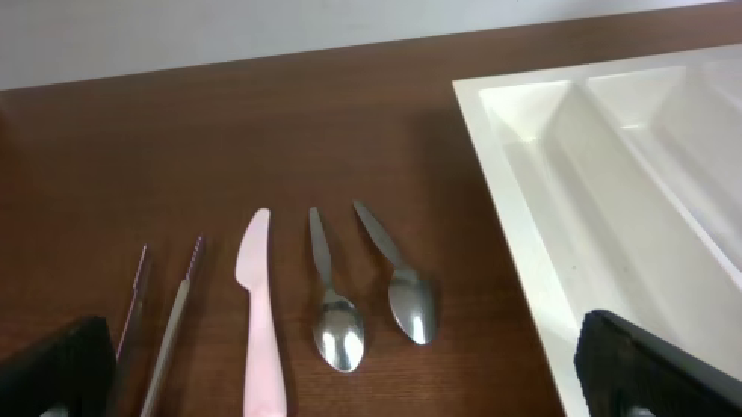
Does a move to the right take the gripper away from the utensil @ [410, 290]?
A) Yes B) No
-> B
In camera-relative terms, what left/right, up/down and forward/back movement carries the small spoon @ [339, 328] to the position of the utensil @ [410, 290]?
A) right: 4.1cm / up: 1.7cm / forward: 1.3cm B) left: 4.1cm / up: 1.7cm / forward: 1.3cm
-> A
